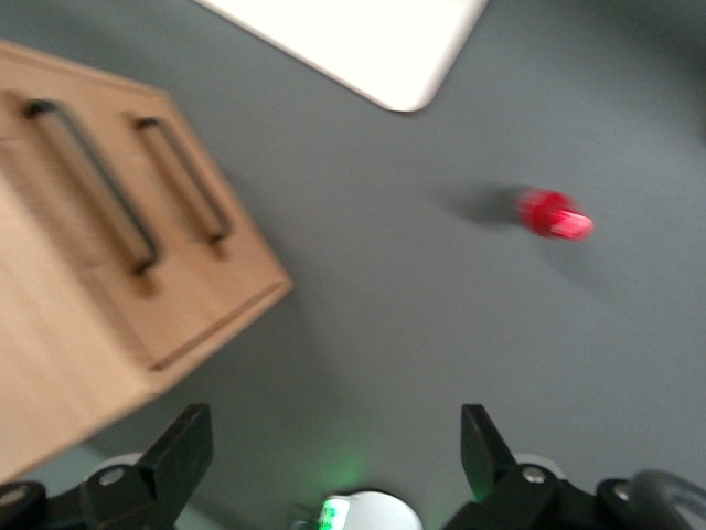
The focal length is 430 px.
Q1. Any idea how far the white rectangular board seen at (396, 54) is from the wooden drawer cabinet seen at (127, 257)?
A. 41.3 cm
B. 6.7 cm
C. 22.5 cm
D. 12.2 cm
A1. A

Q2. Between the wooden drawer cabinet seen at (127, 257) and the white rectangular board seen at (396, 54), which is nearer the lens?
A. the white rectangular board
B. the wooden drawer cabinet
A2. B

